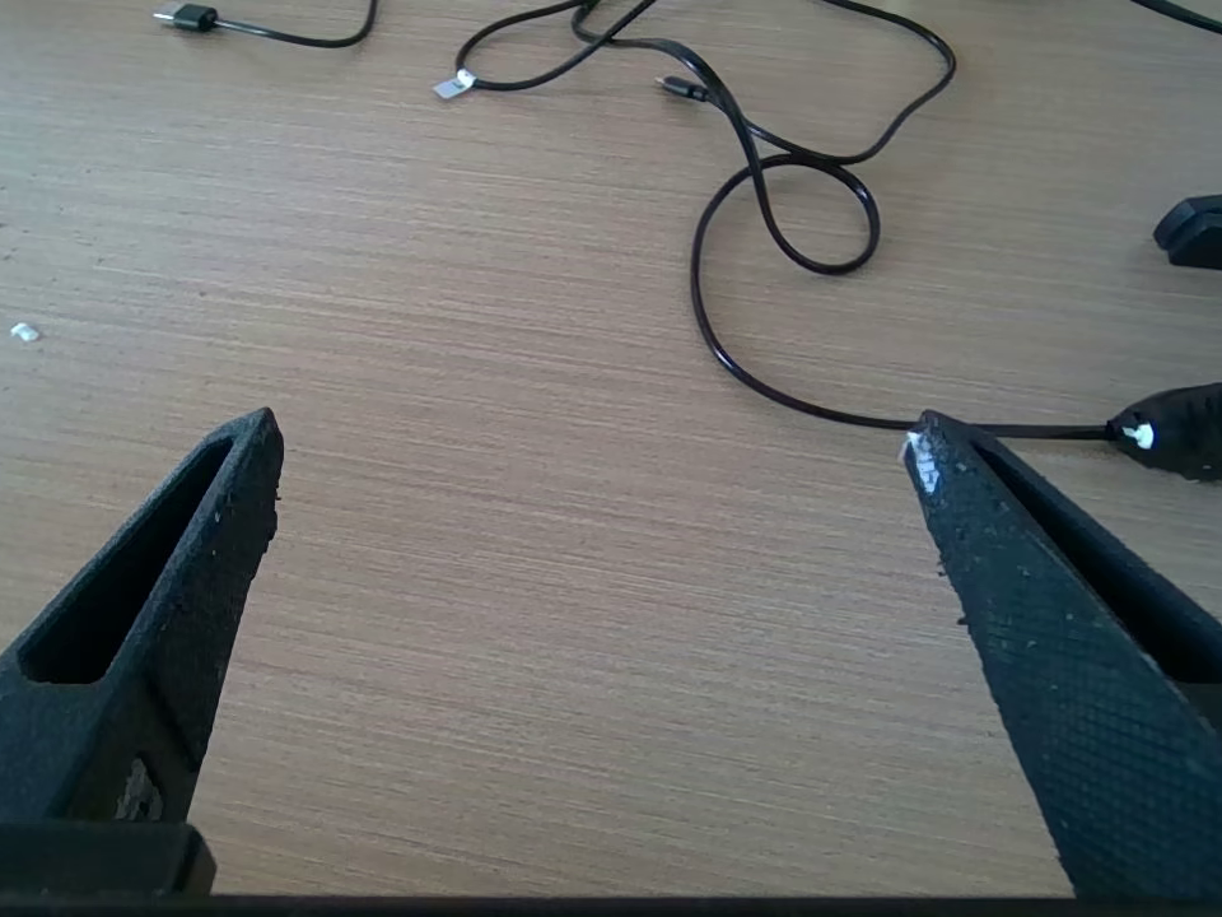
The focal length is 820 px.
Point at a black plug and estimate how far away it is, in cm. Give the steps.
Position in the image: (1193, 431)
Opposite edges: (1195, 387), (1209, 479)
Size in pixels = sqrt((1209 - 1195)^2 + (479 - 387)^2) = 93 px
Physical size: about 3.0 cm
Distance from the camera = focal length * physical size / size in pixels = 820 * 3.0 / 93 = 26.5 cm
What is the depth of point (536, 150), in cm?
34.4
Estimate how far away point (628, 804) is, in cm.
23.3
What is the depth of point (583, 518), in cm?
27.1
